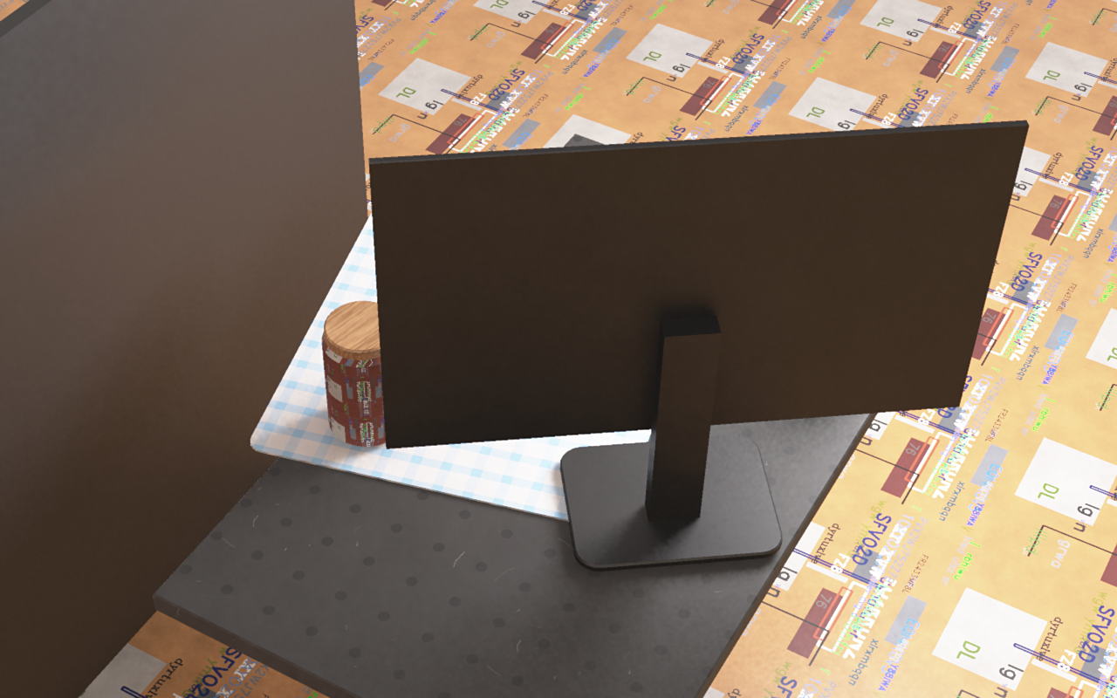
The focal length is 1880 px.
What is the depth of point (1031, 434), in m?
2.955
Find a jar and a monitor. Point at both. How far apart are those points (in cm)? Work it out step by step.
Jar: at (353, 373), depth ≈ 197.1 cm
Monitor: at (682, 308), depth ≈ 180.1 cm
Difference across the image ≈ 34.0 cm
Depth difference = 197.1 - 180.1 = 17.0 cm
Total distance = √(difference across the image² + depth difference²) = √(34.0² + 17.0²) = 38.0 cm
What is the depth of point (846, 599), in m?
2.711
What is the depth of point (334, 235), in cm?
273.2
